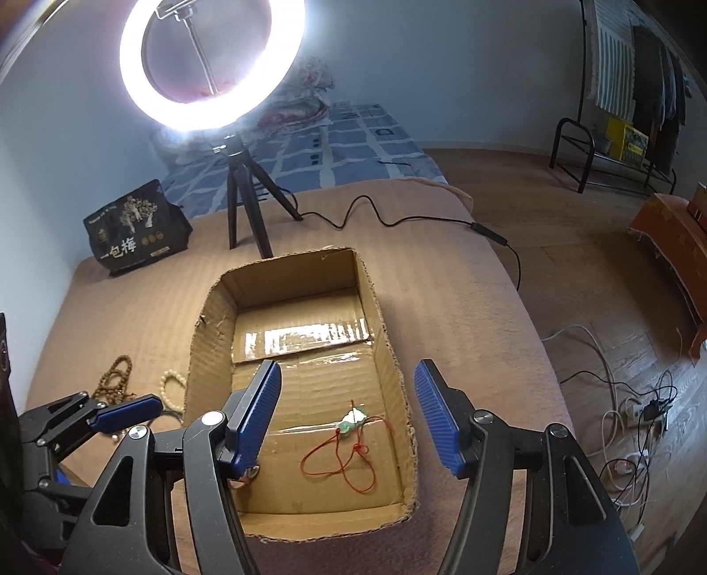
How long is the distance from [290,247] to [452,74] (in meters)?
1.506

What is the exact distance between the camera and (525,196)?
1.028 m

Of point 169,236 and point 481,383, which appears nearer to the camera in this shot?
point 481,383

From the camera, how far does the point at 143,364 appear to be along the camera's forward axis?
292 millimetres

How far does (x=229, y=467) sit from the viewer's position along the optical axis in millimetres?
60

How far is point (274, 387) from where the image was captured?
0.107 m

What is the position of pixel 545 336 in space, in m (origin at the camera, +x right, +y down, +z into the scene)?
(0.526, 0.113, 0.579)

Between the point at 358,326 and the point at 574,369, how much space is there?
62.9 centimetres

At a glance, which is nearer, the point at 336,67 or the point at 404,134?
the point at 404,134

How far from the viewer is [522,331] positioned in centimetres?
27.0

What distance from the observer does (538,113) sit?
115.6 centimetres

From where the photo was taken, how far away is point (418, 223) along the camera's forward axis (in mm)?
413

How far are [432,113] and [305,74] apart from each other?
2.908 feet

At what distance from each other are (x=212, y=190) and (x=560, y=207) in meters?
1.428

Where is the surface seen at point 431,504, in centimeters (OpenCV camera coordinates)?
(6.9, 17.4, 16.9)

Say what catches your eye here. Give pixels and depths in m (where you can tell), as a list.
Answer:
- ring light (133, 89)
- pendant (351, 420): 0.221 m

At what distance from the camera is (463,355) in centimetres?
26.1

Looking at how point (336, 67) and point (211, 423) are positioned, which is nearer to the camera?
point (211, 423)
